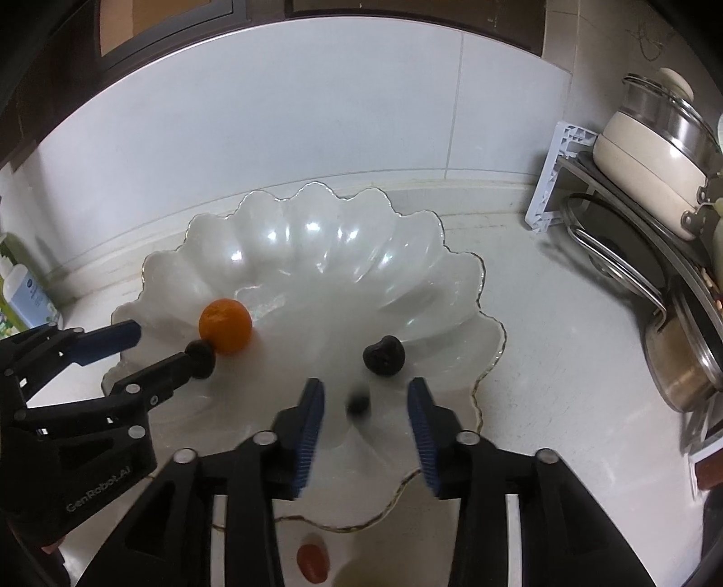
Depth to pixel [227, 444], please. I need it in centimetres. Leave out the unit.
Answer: 15.8
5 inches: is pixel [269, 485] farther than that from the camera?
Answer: nope
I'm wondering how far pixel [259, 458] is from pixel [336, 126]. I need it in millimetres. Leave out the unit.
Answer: 290
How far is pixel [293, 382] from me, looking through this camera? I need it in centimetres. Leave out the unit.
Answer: 19.7
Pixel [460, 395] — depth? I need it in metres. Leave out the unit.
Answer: 0.142
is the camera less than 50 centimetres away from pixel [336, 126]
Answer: yep
